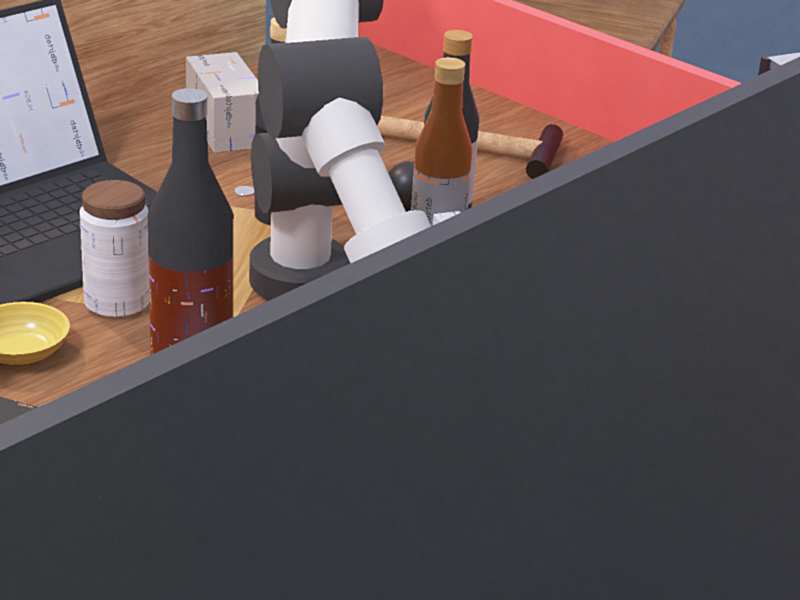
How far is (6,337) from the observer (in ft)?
5.332

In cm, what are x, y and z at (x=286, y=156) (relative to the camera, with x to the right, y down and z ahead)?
(-11.2, -14.1, 164.2)

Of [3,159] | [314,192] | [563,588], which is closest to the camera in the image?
[563,588]

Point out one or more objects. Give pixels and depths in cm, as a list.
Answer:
- jar (115, 248): 162.7 cm

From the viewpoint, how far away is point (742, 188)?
1.418m

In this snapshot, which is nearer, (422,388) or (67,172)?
(422,388)

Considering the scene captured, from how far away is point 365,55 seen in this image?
1408 millimetres

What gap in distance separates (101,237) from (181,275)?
0.624ft

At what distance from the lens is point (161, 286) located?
1.478 metres

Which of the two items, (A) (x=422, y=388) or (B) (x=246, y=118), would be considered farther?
(B) (x=246, y=118)

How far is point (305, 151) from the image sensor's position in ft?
5.355

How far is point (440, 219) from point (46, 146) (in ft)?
1.626

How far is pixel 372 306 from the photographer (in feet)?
3.570

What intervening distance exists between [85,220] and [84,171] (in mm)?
316

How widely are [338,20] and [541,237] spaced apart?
0.350 metres

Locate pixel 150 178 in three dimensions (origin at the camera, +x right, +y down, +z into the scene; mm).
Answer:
(-291, -142, 1947)

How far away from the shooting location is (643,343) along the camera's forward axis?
54.86 inches

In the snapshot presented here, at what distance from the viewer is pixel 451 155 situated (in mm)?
1717
